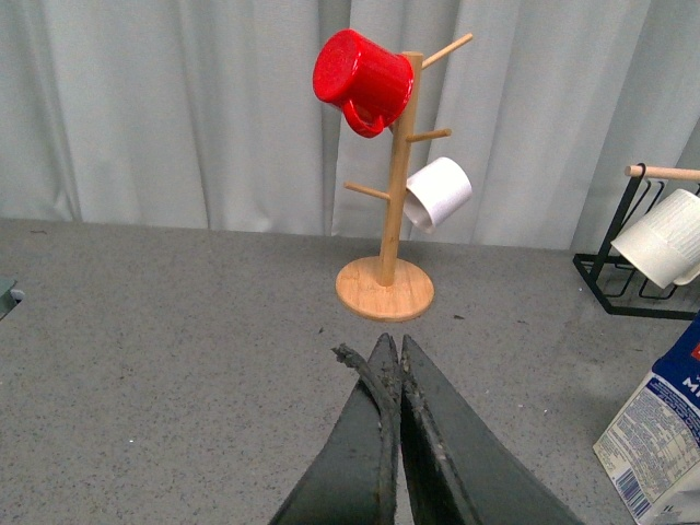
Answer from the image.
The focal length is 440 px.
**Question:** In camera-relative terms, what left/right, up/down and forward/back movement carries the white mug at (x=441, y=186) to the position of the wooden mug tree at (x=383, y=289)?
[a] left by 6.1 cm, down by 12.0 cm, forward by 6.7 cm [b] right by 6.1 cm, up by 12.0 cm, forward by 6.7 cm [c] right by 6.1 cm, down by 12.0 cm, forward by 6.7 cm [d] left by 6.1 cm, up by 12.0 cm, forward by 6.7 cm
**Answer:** a

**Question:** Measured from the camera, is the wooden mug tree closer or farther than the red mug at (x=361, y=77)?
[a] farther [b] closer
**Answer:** a

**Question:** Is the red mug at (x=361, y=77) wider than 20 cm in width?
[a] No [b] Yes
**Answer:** a

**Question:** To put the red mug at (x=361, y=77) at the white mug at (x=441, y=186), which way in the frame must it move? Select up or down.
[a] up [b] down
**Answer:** b

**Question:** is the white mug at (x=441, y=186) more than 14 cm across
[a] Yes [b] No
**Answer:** b

